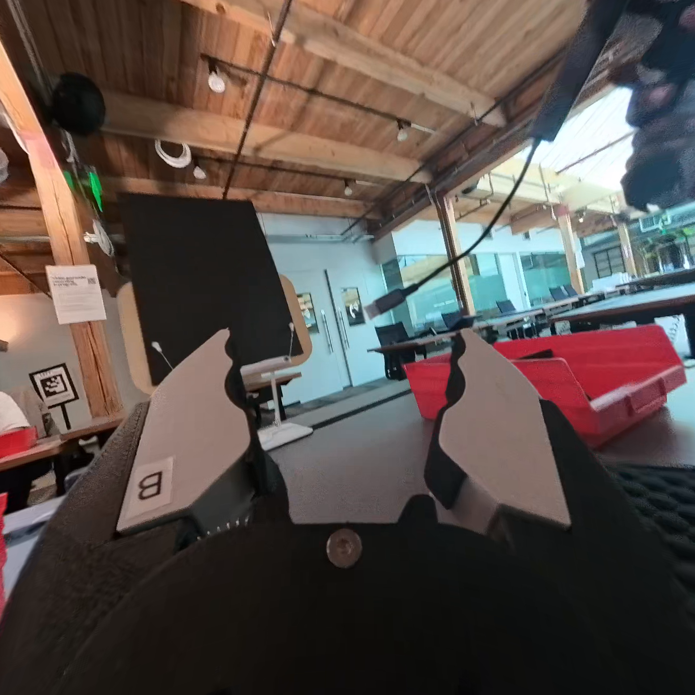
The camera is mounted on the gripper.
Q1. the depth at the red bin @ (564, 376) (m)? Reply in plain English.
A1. The z-distance from the camera to the red bin @ (564, 376) is 0.29 meters.

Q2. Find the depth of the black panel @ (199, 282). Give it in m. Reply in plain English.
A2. From the lens, the black panel @ (199, 282) is about 0.61 meters away.

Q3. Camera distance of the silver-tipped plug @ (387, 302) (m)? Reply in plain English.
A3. Measured from the camera, the silver-tipped plug @ (387, 302) is 0.43 meters away.

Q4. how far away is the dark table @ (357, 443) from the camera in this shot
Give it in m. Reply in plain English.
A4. The dark table @ (357, 443) has a depth from the camera of 0.48 meters.

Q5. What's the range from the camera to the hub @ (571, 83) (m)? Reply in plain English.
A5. The hub @ (571, 83) lies at roughly 0.20 meters from the camera.

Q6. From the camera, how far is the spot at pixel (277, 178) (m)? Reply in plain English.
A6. The z-distance from the camera to the spot at pixel (277, 178) is 4.28 meters.

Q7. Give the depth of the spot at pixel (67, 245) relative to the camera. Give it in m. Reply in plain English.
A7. The spot at pixel (67, 245) sits 2.22 meters from the camera.

